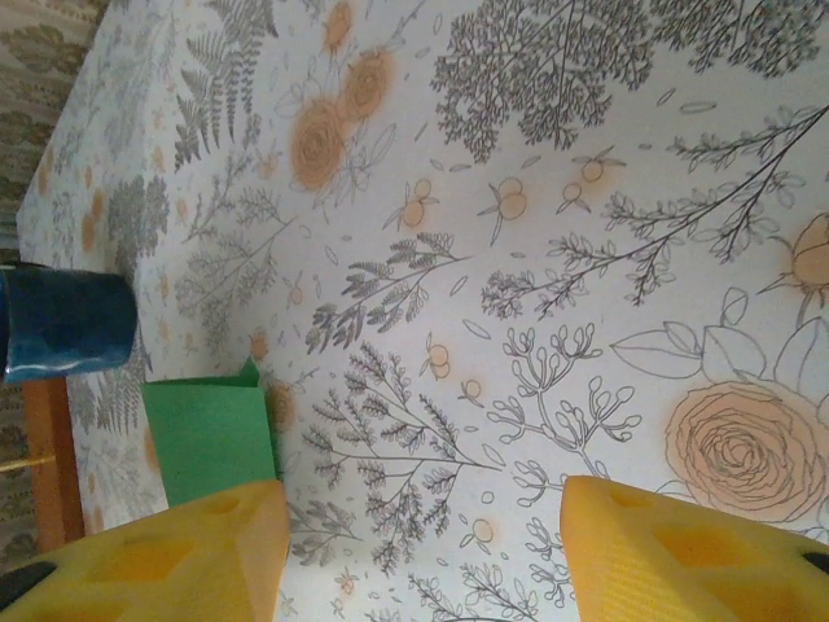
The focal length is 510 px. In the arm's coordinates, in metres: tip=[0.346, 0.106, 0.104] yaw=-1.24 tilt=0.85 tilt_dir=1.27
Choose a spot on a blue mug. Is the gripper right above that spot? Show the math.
Blue mug: pixel (66, 324)
Where the gripper would land: (615, 425)
Gap right in the picture ≈ -0.384 m
Gap up in the picture ≈ 0.036 m
Picture right, in the arm's axes = (cos(yaw), sin(yaw)) = (cos(-1.24), sin(-1.24)) = (0.325, -0.946)
Picture up, in the arm's axes = (-sin(yaw), cos(yaw)) = (0.946, 0.325)
Move = gap right * picture right + gap up * picture up = -0.384 * (0.325, -0.946) + 0.036 * (0.946, 0.325) = (-0.091, 0.375) m
New position = tip + move = (0.346, 0.106) + (-0.091, 0.375) = (0.255, 0.481) m
Length of the move = sqrt((-0.091)^2 + 0.375^2) = 0.386 m
Lined up (within 0.02 m)? 0.386 >= 0.02, so no
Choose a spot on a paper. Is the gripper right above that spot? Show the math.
Paper: pixel (207, 434)
Where the gripper would land: (615, 425)
Gap right in the picture ≈ -0.234 m
Gap up in the picture ≈ -0.032 m
Picture right, in the arm's axes = (cos(yaw), sin(yaw)) = (cos(-1.24), sin(-1.24)) = (0.325, -0.946)
Picture up, in the arm's axes = (-sin(yaw), cos(yaw)) = (0.946, 0.325)
Move = gap right * picture right + gap up * picture up = -0.234 * (0.325, -0.946) + (-0.032) * (0.946, 0.325) = (-0.106, 0.211) m
New position = tip + move = (0.346, 0.106) + (-0.106, 0.211) = (0.240, 0.317) m
Length of the move = sqrt((-0.106)^2 + 0.211^2) = 0.236 m
Lined up (within 0.02 m)? 0.236 >= 0.02, so no
